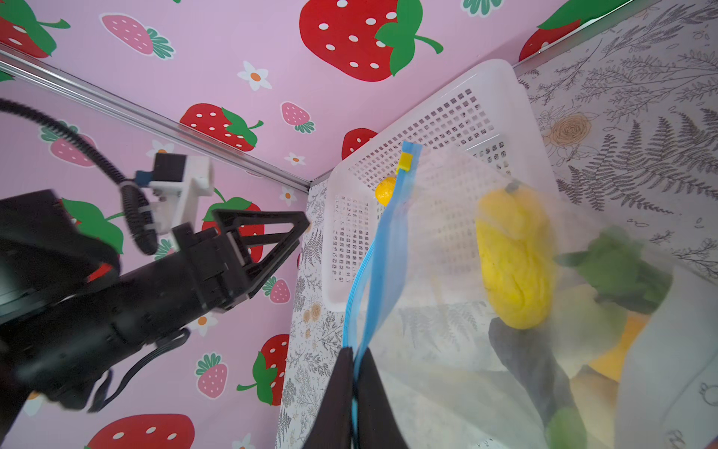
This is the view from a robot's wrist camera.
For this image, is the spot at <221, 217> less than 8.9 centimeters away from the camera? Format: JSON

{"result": false}

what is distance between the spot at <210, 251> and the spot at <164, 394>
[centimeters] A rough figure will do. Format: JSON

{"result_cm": 56}

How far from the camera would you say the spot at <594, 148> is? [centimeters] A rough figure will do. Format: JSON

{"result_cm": 29}

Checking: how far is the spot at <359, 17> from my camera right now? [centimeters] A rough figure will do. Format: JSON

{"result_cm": 38}

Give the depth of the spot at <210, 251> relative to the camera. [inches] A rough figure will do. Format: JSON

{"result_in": 7}

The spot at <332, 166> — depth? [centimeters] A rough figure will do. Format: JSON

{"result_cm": 75}

